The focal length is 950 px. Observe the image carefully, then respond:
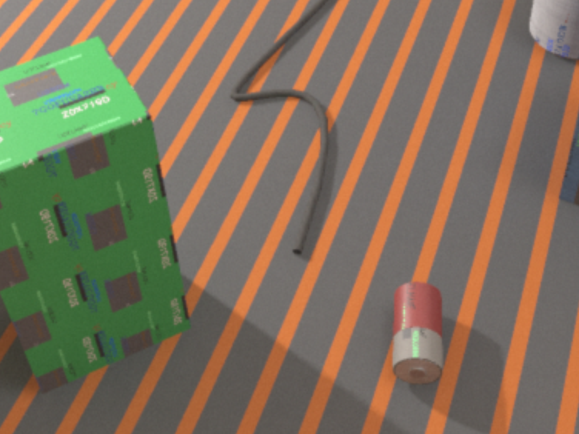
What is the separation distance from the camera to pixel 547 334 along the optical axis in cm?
54.8

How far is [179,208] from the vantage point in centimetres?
61.8

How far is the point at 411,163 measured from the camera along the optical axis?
0.638 meters

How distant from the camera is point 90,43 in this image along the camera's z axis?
0.464 meters

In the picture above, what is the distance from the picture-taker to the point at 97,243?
1.536ft

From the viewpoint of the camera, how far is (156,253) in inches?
19.48

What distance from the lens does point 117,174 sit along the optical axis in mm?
443

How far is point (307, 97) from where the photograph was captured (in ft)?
2.220
